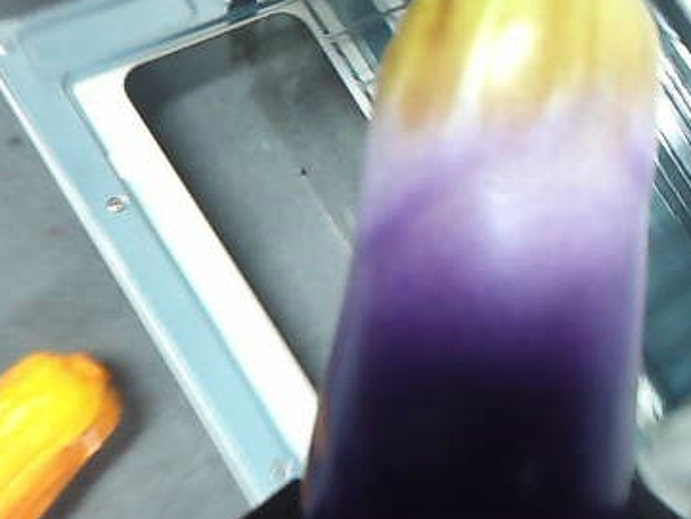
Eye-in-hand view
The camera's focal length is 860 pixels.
### Can the camera see the eggplant right now?
Yes

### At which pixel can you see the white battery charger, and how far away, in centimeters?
Not in view

### The spot at pixel x=596, y=506 closer than 20 centimetres to the lens?
Yes

### Pick the nearer of the spot at pixel x=35, y=223 and the spot at pixel x=351, y=466.
The spot at pixel x=351, y=466

